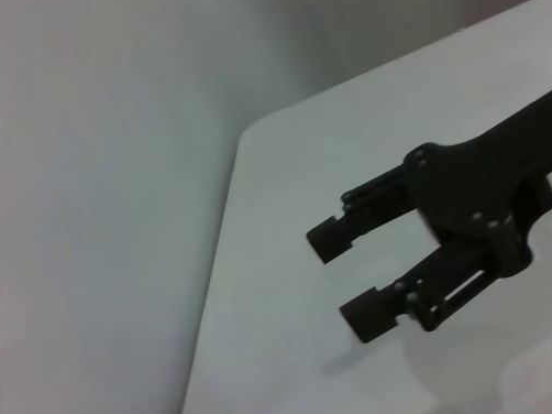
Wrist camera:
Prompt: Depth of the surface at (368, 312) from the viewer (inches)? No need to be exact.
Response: 10

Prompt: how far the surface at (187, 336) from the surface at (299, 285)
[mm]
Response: 103

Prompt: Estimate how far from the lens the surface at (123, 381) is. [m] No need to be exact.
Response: 0.42

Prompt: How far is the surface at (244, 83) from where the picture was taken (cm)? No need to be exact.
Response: 73

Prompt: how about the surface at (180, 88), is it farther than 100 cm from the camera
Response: no

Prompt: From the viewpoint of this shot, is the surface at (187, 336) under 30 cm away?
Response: no

